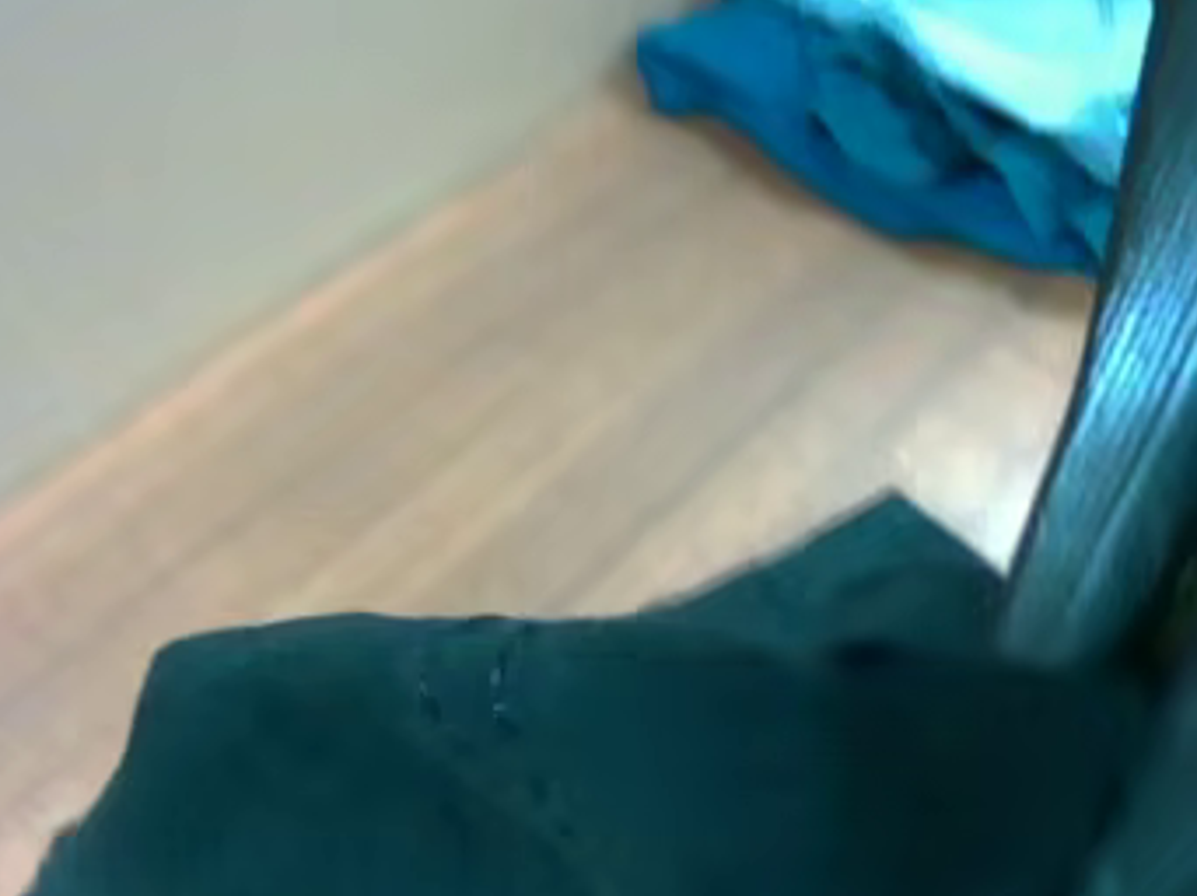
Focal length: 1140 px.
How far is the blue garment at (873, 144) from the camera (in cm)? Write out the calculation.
Physical size ≈ 8.1 cm
Edges: (840, 205), (916, 67)
Apparent size = sqrt((916 - 840)^2 + (205 - 67)^2) = 158 px
Distance = focal length * physical size / apparent size = 1140 * 8.1 / 158 = 58.4 cm
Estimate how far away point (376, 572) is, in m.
0.45
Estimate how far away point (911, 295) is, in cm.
54.8
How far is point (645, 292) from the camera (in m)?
0.55
